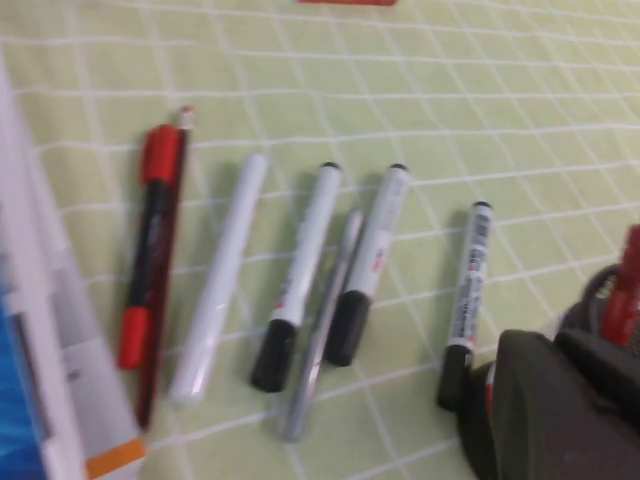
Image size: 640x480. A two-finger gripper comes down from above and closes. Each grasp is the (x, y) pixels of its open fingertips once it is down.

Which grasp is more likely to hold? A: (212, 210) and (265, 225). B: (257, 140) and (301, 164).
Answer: A

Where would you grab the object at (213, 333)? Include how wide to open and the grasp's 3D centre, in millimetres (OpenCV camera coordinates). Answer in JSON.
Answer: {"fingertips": [[194, 255], [254, 279]], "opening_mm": 32, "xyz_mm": [-45, 10, 306]}

